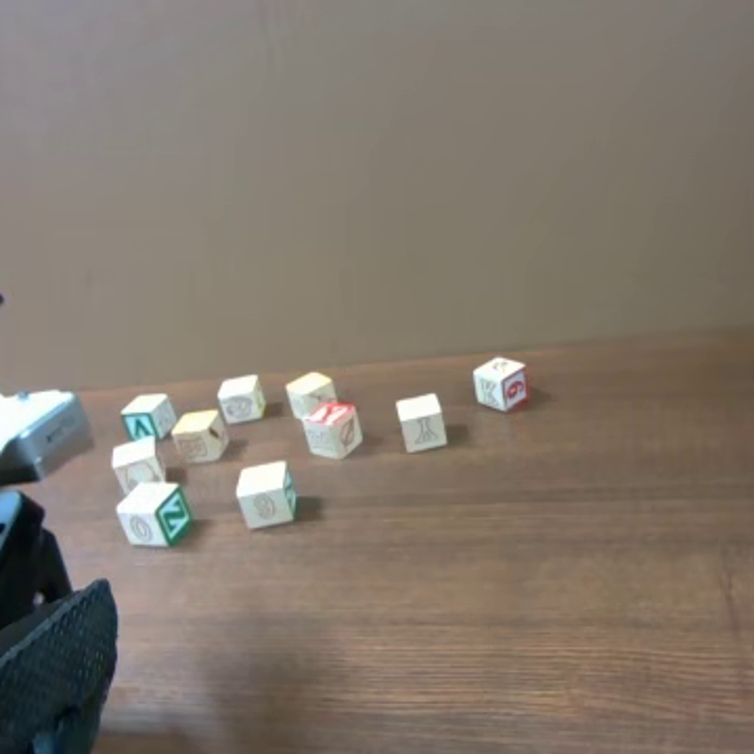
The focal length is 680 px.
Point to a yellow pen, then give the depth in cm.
I can't see the yellow pen here.
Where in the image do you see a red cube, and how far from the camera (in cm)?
(334, 426), 49.2 centimeters
